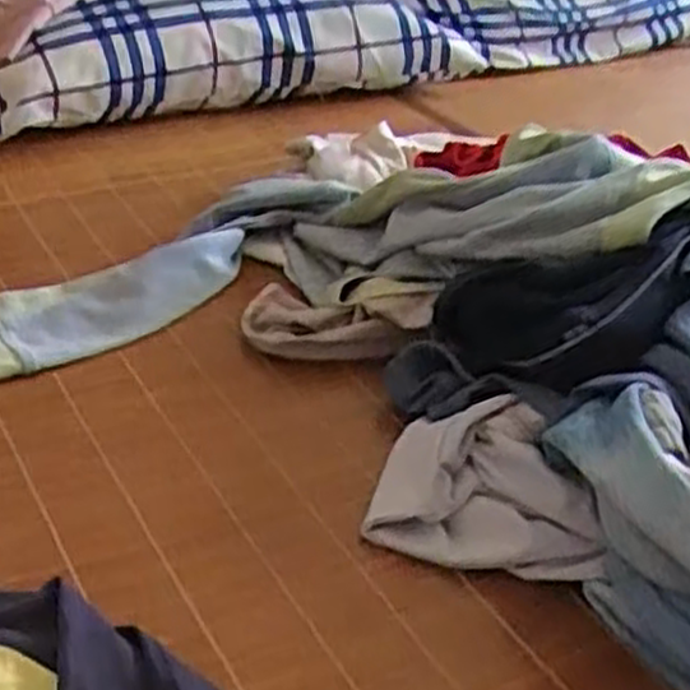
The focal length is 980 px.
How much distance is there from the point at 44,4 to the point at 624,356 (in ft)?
2.407

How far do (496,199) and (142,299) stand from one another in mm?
288

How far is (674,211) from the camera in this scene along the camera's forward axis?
684 millimetres

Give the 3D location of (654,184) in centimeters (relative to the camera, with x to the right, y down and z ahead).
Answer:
(21.8, -11.4, 71.1)

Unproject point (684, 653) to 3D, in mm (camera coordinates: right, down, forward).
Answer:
(174, 159, 525)

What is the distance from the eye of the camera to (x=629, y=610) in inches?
21.89

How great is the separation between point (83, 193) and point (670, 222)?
1.927ft

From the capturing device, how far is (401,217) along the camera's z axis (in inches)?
31.64

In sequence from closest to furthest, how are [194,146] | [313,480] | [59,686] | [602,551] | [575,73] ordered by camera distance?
[59,686]
[602,551]
[313,480]
[194,146]
[575,73]

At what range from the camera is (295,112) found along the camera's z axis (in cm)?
118.0

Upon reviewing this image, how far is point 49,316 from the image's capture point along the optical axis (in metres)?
0.753

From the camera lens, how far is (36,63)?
100.7 centimetres

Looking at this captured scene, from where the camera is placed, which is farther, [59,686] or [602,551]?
[602,551]

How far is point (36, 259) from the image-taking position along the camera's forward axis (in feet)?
3.011

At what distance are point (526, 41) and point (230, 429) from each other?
0.958 metres

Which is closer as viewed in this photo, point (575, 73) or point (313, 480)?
point (313, 480)

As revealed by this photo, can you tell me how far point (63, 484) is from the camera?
0.618 metres

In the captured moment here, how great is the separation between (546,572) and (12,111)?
2.342 feet

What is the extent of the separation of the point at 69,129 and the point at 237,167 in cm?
19.1

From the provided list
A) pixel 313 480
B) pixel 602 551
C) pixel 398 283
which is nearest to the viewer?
pixel 602 551

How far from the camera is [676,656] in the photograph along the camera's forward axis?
1.742 feet

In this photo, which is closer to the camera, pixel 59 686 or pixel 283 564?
pixel 59 686

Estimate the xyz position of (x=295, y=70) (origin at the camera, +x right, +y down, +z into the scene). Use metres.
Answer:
(-0.060, -0.332, 1.180)
